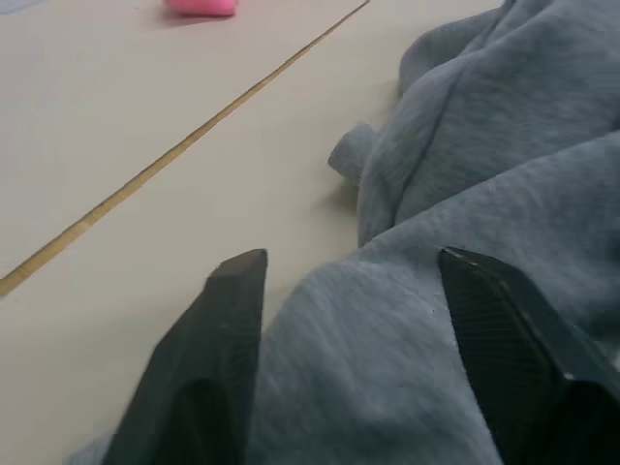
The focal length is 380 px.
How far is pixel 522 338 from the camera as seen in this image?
65mm

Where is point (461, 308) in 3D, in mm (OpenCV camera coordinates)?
(35, 17, 88)

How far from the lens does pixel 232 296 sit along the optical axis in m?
0.072

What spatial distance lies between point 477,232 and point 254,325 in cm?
6.9

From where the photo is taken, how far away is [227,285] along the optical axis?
0.075m

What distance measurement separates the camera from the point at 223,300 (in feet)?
0.234

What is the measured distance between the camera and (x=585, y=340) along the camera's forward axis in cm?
6.2

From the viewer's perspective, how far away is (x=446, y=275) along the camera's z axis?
0.311ft

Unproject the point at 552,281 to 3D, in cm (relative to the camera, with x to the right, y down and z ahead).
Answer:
(6.7, 1.3, 10.4)

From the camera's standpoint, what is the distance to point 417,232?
0.367 ft

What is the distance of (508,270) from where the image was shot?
0.077 meters

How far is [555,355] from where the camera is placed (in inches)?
2.34

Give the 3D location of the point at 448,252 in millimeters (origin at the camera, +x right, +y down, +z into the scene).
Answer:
(34, 5, 94)
